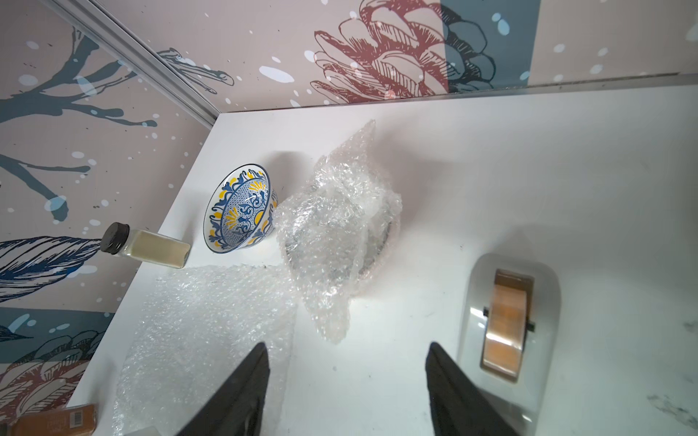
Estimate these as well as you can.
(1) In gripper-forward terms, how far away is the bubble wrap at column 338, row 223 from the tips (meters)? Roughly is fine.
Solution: around 0.14 meters
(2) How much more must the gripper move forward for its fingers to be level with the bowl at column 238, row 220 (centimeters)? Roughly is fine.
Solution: around 27 centimeters
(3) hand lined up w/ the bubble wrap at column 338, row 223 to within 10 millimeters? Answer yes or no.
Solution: no
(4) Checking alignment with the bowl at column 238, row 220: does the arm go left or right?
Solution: left
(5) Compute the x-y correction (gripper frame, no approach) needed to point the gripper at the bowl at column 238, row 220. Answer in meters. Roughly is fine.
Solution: left by 0.17 meters, down by 0.08 meters
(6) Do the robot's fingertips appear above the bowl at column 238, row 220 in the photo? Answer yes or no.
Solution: no
